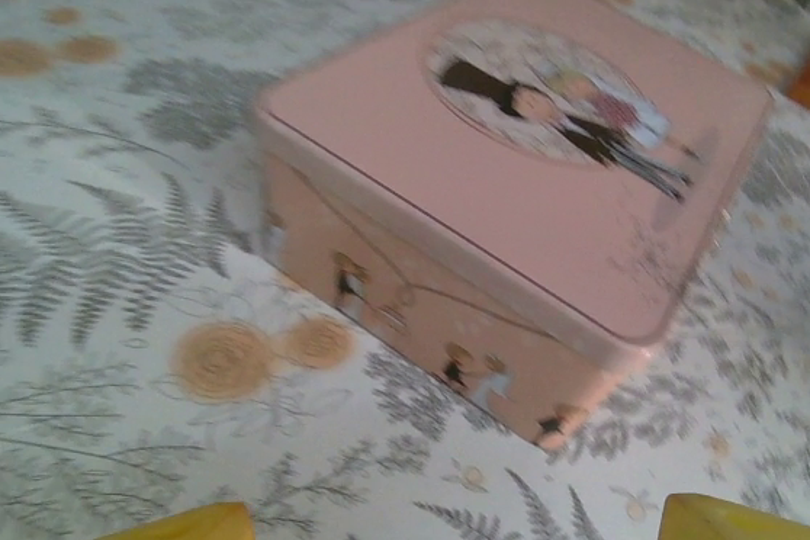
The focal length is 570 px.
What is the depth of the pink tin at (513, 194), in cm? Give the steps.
Physical size ≈ 17.3 cm
Endpoints: (289, 77), (684, 284)
Apparent size = √((684 − 289)² + (284 − 77)²) = 446 px
Depth = focal length × physical size / apparent size = 570 × 17.3 / 446 = 22.1 cm
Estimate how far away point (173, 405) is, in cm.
22.4
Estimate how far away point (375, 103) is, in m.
0.228
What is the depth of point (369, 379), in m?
0.252
